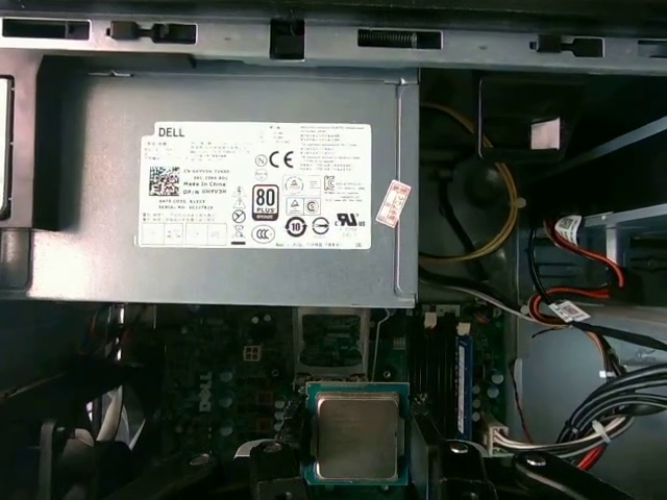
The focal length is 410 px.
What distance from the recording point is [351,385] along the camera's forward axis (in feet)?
0.497

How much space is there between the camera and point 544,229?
0.269 m

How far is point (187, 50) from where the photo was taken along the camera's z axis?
13.0cm

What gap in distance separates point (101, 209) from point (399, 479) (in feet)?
0.461

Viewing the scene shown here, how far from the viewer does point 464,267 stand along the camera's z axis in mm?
291

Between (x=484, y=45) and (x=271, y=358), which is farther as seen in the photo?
(x=271, y=358)

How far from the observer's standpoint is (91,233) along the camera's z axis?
0.137m

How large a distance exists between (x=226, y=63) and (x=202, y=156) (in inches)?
1.27

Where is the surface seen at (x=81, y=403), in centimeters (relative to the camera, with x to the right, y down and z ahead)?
(-9.4, 5.5, 15.3)

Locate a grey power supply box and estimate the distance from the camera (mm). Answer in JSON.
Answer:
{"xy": [251, 188], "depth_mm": 139}

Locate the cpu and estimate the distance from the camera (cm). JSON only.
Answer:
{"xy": [356, 435], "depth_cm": 14.7}

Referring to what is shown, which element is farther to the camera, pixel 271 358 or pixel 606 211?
pixel 271 358

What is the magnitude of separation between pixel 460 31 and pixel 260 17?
64 millimetres

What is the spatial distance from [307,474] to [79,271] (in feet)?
0.349

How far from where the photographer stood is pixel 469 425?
0.827 ft

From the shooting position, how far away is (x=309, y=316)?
0.278 metres

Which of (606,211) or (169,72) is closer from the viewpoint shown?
(169,72)

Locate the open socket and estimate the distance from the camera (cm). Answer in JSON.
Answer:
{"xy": [331, 338], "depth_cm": 27.8}

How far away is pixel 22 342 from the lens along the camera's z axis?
15.7 centimetres

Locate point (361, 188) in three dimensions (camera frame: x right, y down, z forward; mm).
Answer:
(10, -23, 139)
